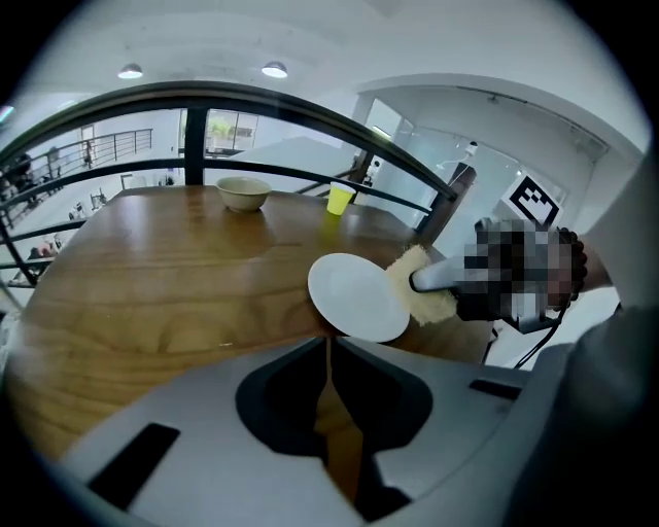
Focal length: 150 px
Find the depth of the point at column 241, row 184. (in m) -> Roughly 0.308 meters from the viewpoint.
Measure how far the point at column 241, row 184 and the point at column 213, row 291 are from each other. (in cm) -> It comes to 27.5 centimeters.
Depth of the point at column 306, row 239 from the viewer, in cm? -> Roughly 28.5 centimeters from the viewpoint.
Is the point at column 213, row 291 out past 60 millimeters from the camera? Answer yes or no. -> Yes
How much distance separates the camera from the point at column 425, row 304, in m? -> 0.150 meters or so.
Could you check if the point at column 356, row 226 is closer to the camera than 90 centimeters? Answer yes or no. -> Yes
